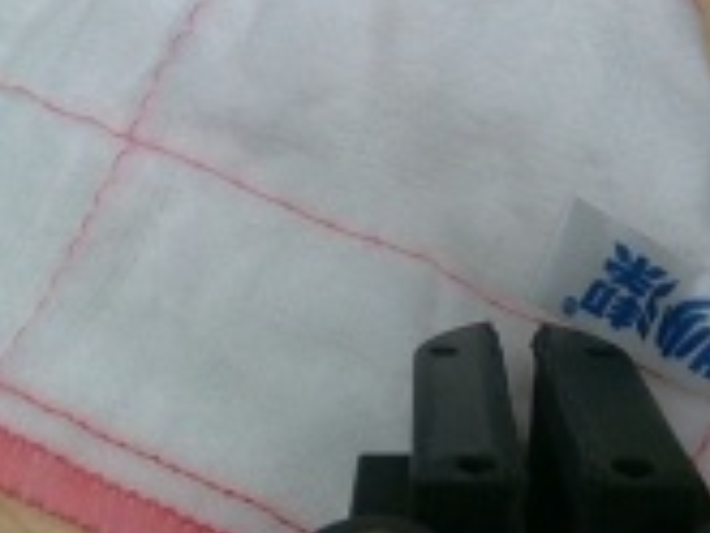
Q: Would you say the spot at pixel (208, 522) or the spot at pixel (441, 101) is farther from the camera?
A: spot at pixel (441, 101)
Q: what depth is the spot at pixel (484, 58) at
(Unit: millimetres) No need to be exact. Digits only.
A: 125
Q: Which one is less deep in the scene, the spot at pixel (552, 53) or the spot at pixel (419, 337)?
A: spot at pixel (419, 337)
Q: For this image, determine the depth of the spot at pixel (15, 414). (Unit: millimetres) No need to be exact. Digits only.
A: 118
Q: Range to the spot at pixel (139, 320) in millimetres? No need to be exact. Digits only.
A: 106
